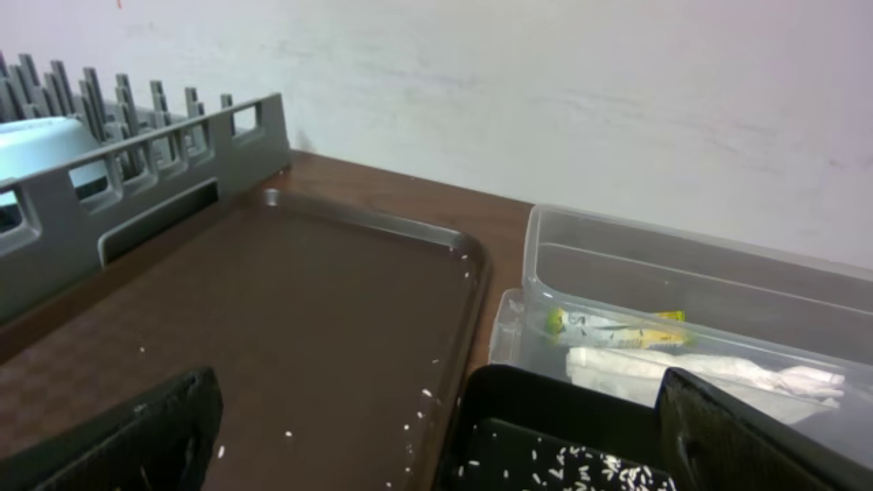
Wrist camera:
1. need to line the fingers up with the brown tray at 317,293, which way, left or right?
Left.
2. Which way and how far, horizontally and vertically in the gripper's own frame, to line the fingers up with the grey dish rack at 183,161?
25 cm to the left, then 4 cm down.
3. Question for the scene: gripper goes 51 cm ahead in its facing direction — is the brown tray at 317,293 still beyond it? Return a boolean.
False
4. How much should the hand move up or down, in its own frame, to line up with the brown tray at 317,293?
13 cm down.
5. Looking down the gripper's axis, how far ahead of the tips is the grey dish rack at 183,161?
Roughly 35 cm.
